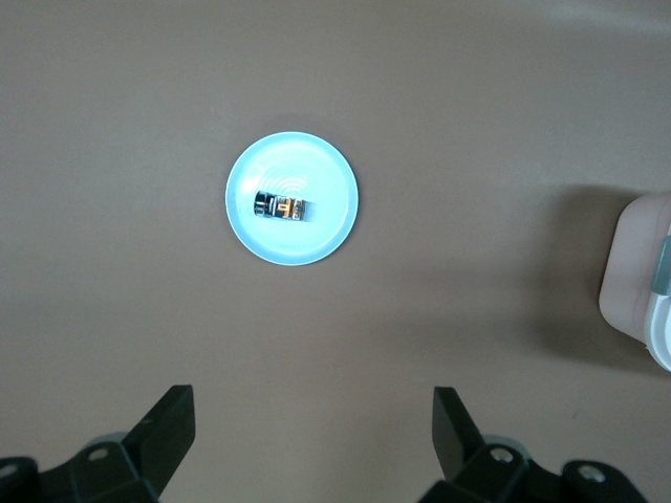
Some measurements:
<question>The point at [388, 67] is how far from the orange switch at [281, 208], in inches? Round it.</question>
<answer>10 in or so.</answer>
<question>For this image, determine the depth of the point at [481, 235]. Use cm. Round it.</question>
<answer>Looks like 58 cm.</answer>
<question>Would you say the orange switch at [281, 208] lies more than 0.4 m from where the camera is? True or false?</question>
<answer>True.</answer>
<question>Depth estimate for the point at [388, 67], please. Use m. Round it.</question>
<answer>Roughly 0.56 m.</answer>
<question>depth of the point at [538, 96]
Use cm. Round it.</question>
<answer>It's about 56 cm away.</answer>
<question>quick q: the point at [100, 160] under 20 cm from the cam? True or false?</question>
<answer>False.</answer>
